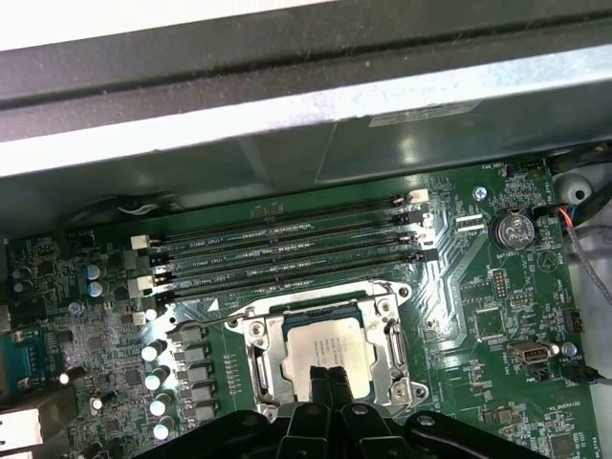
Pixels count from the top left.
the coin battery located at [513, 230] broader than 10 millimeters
Yep.
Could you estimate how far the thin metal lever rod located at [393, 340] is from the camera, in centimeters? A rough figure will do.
About 20 centimeters.
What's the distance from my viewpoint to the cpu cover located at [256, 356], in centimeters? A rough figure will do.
About 20 centimeters.
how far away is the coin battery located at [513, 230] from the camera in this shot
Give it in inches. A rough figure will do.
About 8 inches.
